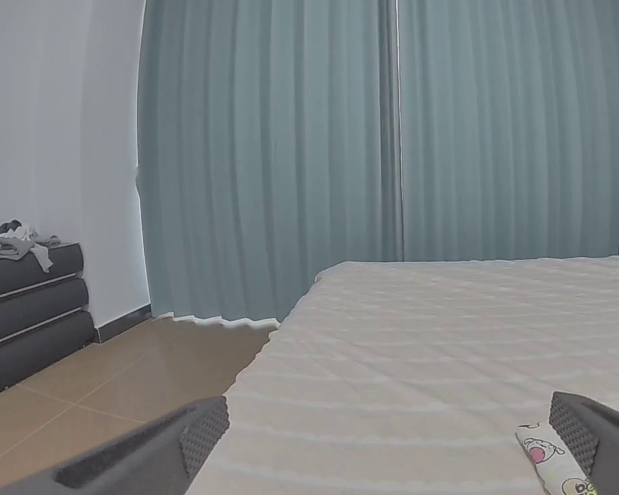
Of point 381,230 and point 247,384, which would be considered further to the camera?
point 381,230

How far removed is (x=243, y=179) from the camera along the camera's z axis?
6.347ft

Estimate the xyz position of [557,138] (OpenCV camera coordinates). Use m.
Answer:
(1.301, -0.590, 1.471)

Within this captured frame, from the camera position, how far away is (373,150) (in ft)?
5.686

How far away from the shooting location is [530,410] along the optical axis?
0.394 metres

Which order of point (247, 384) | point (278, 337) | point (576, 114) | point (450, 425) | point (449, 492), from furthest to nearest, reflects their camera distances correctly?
point (576, 114)
point (278, 337)
point (247, 384)
point (450, 425)
point (449, 492)

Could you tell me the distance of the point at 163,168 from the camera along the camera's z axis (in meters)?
2.043

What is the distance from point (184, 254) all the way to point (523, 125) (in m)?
2.071

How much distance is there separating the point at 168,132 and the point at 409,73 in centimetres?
143.9

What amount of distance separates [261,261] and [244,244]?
5.37 inches

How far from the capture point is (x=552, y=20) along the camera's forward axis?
1.364m

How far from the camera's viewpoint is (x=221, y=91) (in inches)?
74.47

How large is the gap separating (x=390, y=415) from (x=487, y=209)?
58.75 inches

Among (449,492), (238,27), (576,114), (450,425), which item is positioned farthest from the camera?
(238,27)

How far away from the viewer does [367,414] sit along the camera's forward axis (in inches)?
18.17

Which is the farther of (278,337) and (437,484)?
(278,337)

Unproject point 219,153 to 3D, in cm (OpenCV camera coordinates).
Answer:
(-52.3, -52.9, 194.8)

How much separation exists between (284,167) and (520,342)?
1.522 meters

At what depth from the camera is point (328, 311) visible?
0.943 metres

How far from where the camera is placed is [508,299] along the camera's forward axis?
86.5 cm

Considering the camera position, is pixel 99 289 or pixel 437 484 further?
pixel 99 289

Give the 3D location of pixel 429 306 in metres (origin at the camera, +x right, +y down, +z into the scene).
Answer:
(0.325, 0.166, 0.900)

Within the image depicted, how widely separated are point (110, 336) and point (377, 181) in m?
1.736
